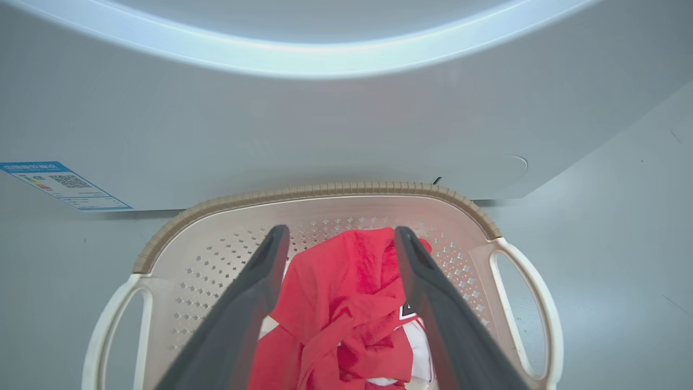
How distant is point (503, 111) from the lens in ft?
0.676

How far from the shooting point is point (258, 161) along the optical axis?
0.769ft

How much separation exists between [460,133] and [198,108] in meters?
0.203

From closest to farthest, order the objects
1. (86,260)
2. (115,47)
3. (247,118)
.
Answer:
(115,47) → (247,118) → (86,260)

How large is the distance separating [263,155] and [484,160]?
21.9cm

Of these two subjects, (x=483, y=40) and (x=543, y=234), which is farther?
(x=543, y=234)

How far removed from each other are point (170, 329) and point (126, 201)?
17.0cm

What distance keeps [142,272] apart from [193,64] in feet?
0.460

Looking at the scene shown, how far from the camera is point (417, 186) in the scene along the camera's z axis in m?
0.219

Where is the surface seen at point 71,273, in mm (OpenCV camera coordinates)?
(-329, 74, 302)

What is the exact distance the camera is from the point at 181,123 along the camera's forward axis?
0.185 m

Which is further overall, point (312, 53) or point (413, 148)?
point (413, 148)

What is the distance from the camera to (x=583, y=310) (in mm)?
323

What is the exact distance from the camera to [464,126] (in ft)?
0.720

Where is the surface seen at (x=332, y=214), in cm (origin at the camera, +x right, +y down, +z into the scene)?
(-1.3, 0.4, 23.6)

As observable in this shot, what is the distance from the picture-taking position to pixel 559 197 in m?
0.389

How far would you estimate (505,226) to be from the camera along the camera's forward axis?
14.23 inches

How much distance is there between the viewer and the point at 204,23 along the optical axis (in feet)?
0.454

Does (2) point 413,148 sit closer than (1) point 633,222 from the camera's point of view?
Yes

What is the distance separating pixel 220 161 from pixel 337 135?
10.6cm

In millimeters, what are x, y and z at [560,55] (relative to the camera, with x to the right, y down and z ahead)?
(135, -99, 162)

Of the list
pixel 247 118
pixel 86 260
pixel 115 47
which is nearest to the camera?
pixel 115 47

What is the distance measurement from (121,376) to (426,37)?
0.406 m
